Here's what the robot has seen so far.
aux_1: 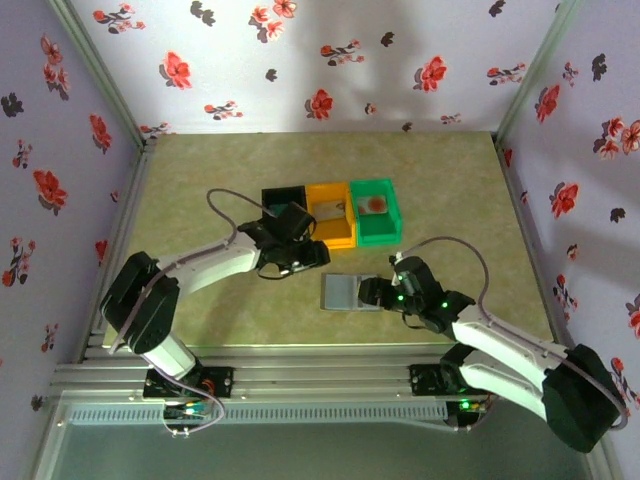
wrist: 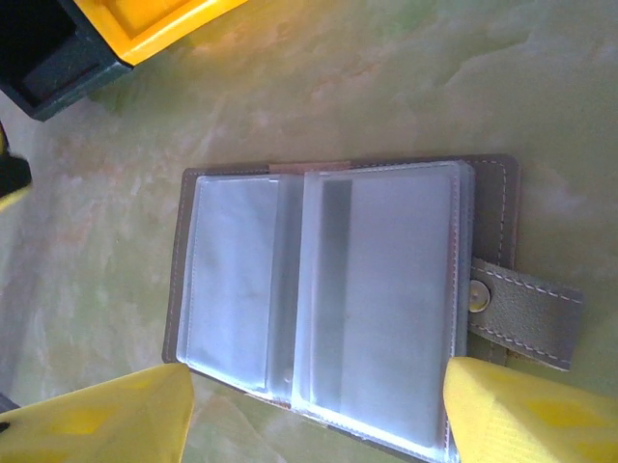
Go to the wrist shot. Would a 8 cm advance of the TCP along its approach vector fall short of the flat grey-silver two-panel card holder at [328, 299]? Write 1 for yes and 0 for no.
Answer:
0
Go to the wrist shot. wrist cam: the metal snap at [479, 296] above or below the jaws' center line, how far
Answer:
up: 0.7 cm
